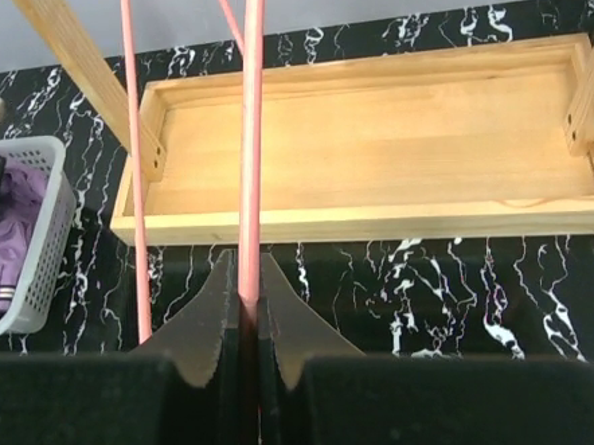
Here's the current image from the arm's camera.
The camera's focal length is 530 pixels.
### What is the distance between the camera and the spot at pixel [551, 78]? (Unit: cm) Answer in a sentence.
Looking through the camera, the spot at pixel [551, 78] is about 66.3 centimetres away.

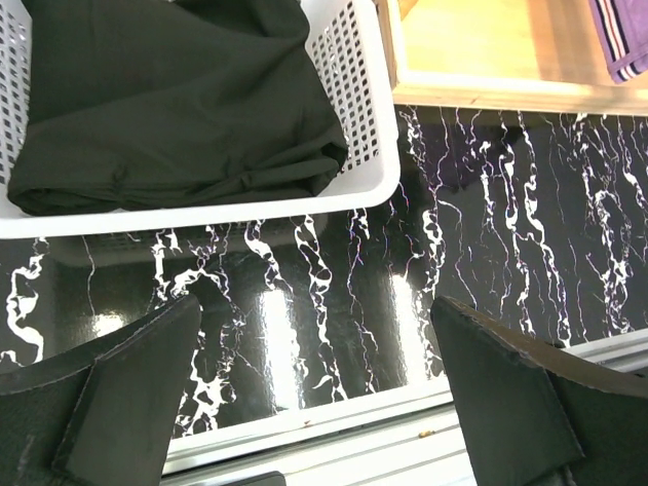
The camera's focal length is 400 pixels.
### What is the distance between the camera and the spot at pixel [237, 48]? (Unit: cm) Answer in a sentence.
Looking through the camera, the spot at pixel [237, 48] is about 35.9 centimetres away.

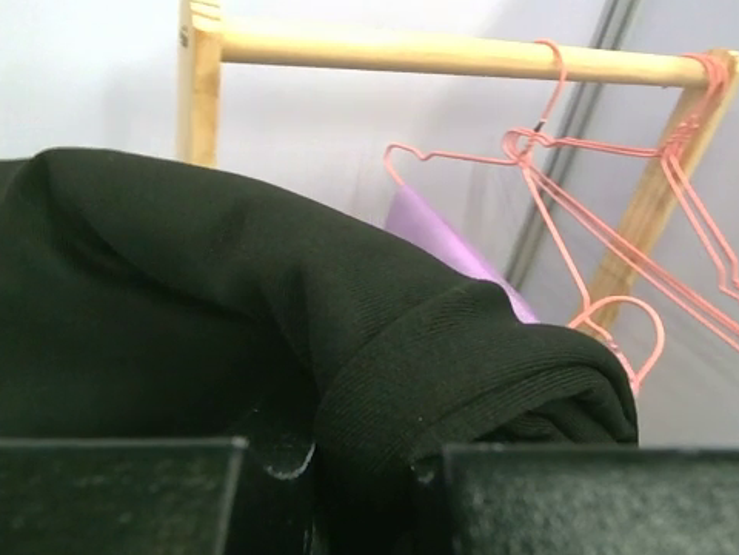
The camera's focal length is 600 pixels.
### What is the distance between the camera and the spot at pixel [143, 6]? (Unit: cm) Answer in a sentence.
Looking through the camera, the spot at pixel [143, 6] is about 55.3 centimetres away.

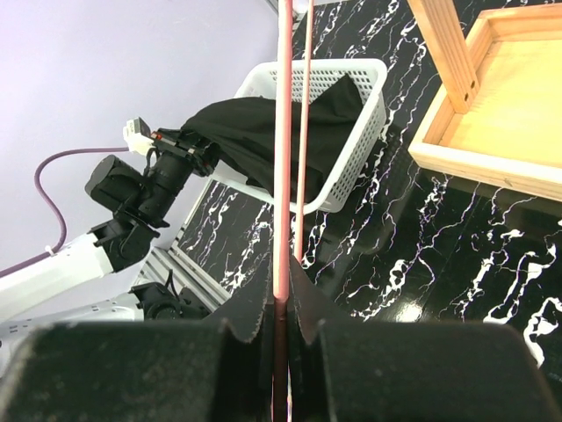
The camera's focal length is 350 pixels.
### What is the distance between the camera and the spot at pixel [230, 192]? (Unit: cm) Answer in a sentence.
Looking through the camera, the spot at pixel [230, 192] is about 79.9 centimetres away.

